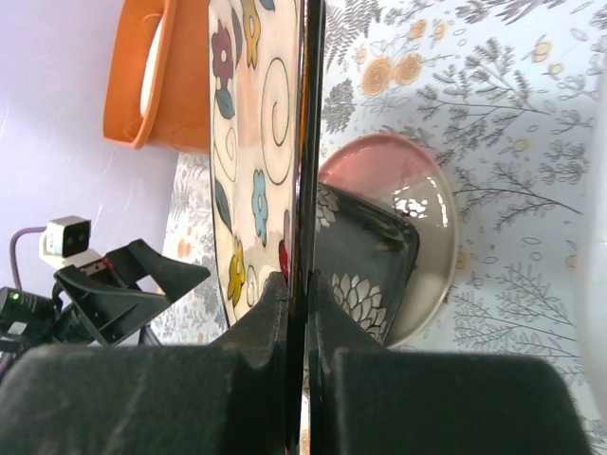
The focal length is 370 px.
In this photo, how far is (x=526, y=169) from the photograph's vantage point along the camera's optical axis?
0.863ft

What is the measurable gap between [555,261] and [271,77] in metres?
0.22

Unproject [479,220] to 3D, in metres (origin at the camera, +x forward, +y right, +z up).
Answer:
(0.287, 0.136, 0.009)

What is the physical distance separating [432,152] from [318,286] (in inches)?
9.72

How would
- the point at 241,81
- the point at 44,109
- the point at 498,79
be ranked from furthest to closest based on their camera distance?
the point at 44,109 > the point at 498,79 > the point at 241,81

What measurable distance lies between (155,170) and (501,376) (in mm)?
934

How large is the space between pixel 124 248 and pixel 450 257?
40.2cm

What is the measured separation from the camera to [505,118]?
279 millimetres

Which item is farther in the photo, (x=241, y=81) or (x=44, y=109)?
(x=44, y=109)

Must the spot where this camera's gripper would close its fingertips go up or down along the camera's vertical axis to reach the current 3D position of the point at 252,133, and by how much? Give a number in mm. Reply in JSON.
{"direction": "up", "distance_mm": 67}

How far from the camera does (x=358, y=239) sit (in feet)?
1.18

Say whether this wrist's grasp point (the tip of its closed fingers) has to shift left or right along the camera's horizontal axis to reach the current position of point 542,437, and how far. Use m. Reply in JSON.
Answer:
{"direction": "right", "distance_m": 0.021}

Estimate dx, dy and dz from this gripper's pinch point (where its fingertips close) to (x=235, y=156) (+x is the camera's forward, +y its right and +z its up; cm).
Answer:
(6.9, -3.9, 6.3)

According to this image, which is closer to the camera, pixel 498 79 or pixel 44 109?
pixel 498 79

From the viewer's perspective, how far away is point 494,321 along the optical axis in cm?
27.0

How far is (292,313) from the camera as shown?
0.10 m

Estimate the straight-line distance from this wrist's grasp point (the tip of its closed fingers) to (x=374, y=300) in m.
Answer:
0.20

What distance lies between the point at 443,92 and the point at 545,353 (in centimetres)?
22.0

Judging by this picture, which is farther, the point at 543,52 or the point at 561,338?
the point at 543,52

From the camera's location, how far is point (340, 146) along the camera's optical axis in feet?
1.39

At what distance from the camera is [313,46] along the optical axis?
0.09 meters

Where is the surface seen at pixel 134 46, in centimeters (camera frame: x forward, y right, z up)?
(74.5, -34.3, 37.4)

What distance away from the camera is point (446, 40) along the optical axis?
32.6 centimetres

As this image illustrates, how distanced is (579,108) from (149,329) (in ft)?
3.04

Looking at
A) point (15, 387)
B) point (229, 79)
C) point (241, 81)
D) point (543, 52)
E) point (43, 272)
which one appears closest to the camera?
point (15, 387)

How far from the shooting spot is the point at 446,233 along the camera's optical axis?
299mm

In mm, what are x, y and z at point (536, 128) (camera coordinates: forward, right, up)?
(261, 164, 73)
